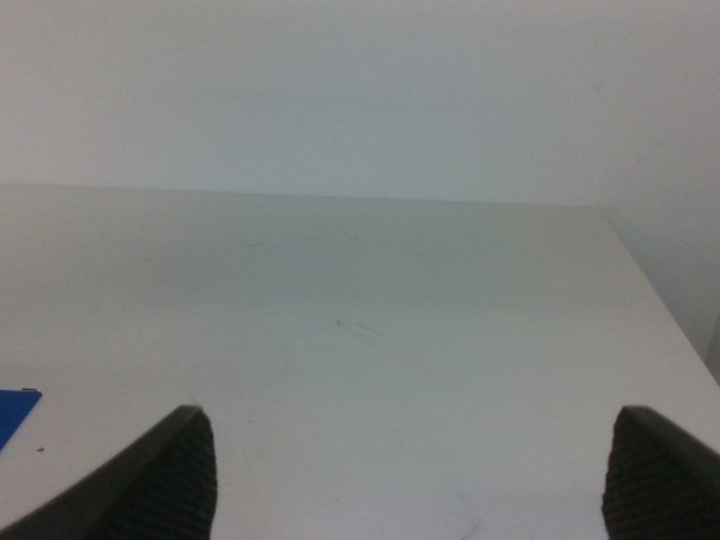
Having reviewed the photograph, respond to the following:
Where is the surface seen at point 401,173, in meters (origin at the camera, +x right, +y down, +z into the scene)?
(0.039, -0.091, 0.635)

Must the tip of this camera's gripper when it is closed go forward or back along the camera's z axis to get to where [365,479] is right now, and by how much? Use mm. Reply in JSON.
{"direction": "forward", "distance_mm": 202}

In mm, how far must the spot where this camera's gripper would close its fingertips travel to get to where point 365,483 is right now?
210

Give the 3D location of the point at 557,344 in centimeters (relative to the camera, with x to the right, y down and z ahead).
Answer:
(12.6, 4.7, 43.0)

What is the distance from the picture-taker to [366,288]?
0.489 meters

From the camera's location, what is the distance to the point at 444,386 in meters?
0.387

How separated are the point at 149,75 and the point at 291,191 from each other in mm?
159

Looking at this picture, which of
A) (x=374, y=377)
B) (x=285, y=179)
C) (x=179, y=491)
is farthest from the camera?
(x=285, y=179)

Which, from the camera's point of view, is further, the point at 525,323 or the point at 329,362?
the point at 525,323

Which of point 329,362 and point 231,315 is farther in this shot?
point 231,315

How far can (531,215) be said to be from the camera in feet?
2.055

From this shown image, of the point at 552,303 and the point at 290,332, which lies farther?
the point at 552,303

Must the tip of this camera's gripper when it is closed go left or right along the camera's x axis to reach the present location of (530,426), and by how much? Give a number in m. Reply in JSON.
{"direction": "right", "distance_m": 0.081}

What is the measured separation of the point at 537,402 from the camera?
1.235 ft

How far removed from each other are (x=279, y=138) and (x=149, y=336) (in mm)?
260

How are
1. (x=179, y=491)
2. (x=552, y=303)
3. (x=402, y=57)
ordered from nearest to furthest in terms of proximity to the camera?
(x=179, y=491) < (x=552, y=303) < (x=402, y=57)

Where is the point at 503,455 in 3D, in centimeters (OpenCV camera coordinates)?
(7.2, 9.3, 33.8)

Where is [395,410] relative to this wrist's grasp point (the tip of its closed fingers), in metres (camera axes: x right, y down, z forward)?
(0.010, 0.043, 0.248)

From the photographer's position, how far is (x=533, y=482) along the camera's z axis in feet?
1.052

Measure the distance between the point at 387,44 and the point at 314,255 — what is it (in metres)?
0.197

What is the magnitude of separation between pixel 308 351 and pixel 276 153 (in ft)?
0.879

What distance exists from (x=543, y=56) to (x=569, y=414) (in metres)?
0.344

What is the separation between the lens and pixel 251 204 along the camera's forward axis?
629 millimetres

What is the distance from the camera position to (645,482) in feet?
0.334

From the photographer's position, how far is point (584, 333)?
0.443 metres

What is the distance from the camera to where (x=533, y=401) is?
14.82 inches

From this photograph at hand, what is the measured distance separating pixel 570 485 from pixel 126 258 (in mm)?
361
